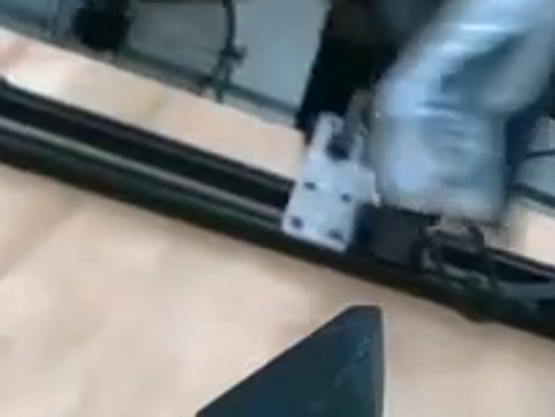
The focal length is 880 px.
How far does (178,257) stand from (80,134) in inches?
5.47

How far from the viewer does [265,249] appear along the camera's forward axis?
2.232ft

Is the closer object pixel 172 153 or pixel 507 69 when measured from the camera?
pixel 507 69

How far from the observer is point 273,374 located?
0.09 m

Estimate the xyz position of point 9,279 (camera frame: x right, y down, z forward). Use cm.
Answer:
(-16.1, 4.3, 59.6)

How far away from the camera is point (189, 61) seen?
83.29 inches

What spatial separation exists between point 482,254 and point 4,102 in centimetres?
38.6

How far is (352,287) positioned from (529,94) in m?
0.51

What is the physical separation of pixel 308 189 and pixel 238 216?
7.1cm

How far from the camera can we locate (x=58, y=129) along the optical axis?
71.8 cm

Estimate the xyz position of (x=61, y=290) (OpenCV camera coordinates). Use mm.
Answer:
(-132, 51, 600)

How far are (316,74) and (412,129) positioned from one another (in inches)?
35.21

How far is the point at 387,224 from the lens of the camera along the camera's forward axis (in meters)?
0.68

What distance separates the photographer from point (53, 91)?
2.524ft

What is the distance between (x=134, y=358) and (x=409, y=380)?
7.04 inches

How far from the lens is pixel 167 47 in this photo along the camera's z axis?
209.5cm

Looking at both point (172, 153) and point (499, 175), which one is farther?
point (172, 153)

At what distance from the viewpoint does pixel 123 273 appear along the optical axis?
62.5 centimetres

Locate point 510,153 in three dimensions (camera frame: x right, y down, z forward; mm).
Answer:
(43, -10, 160)

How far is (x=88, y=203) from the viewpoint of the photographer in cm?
67.5
